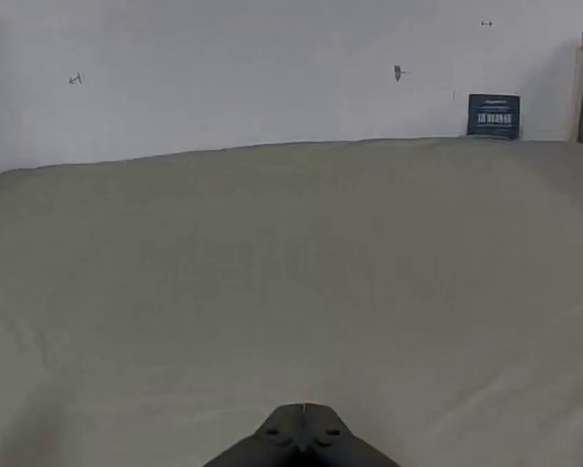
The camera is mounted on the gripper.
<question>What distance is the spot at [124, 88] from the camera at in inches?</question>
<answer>approximately 42.2 inches</answer>
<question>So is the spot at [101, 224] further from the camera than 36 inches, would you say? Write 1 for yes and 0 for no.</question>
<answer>0</answer>
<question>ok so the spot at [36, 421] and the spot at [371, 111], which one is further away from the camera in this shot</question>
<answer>the spot at [371, 111]</answer>
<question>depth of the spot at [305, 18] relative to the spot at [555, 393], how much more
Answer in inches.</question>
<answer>approximately 26.5 inches</answer>
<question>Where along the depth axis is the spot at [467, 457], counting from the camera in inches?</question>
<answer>approximately 10.2 inches</answer>
